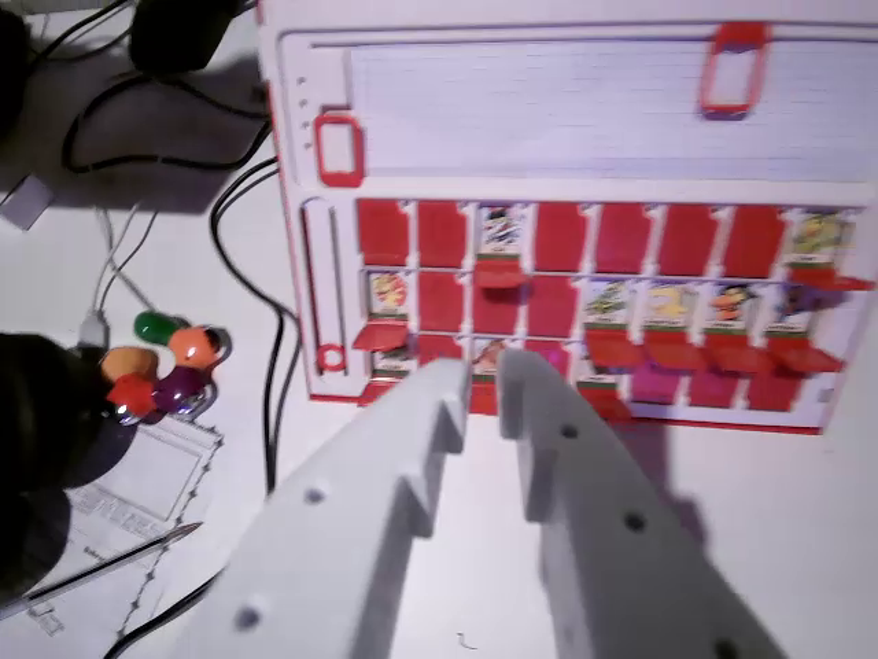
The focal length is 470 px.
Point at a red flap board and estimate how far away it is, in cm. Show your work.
Pixel: (382, 220)
Edge pixels: (382, 199), (382, 264)
Size in the image = 264 - 199 = 65 px
Real size ≈ 3.5 cm
Depth = focal length * real size / size in the image = 470 * 3.5 / 65 = 25.3 cm
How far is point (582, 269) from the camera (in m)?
0.26
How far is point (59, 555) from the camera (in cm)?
29.3
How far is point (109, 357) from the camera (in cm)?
31.9
